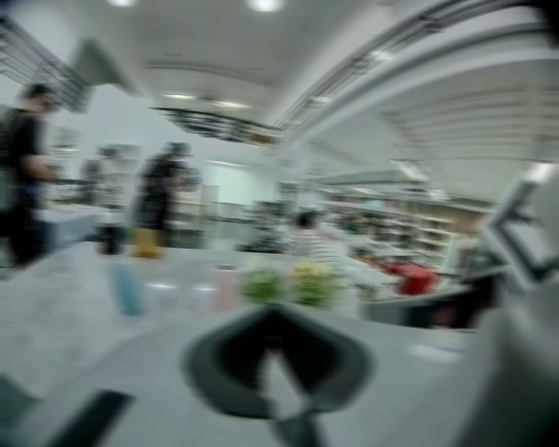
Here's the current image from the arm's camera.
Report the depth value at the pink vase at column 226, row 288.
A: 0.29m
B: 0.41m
A
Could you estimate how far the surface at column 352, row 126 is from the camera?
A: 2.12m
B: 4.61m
A
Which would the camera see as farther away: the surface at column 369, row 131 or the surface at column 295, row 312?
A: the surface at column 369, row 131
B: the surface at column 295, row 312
A
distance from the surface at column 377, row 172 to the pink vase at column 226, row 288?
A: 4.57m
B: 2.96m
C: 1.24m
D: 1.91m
D
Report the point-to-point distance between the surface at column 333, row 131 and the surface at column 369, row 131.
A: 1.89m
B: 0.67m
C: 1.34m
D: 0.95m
B
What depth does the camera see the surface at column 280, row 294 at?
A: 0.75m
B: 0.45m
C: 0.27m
B
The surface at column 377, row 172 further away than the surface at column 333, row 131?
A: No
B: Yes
A
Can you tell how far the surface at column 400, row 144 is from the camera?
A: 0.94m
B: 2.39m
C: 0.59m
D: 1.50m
B
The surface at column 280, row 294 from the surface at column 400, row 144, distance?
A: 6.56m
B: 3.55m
B
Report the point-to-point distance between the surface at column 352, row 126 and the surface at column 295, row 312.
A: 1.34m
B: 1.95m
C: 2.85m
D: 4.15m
C
